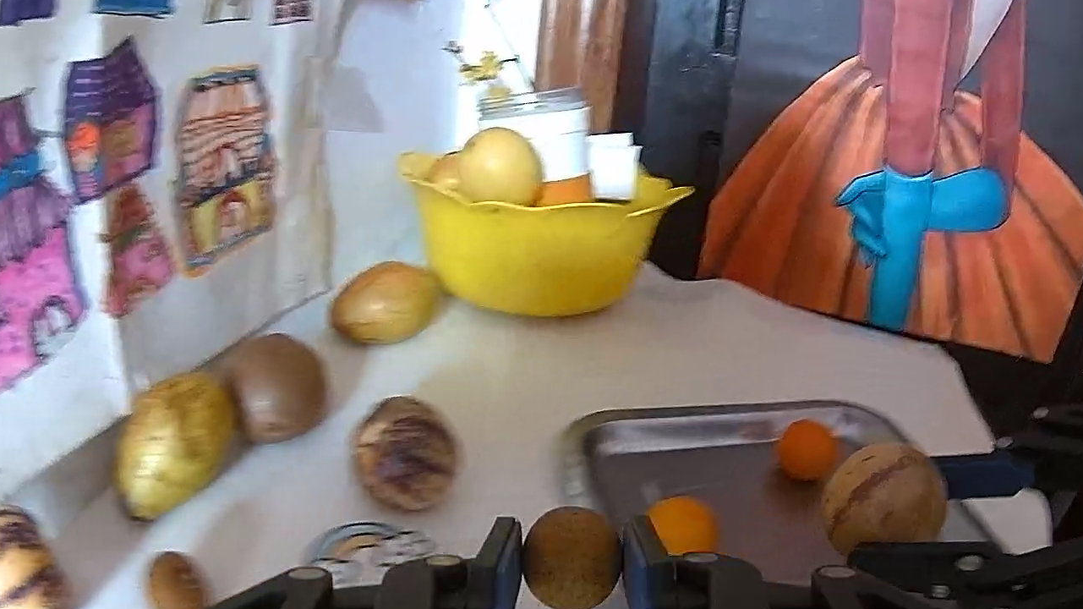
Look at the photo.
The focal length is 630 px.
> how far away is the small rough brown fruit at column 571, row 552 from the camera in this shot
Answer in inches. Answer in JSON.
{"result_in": 5.8}
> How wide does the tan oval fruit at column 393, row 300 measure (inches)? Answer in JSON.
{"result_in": 2.9}
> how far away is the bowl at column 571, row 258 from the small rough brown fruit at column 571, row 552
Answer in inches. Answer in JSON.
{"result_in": 11.6}
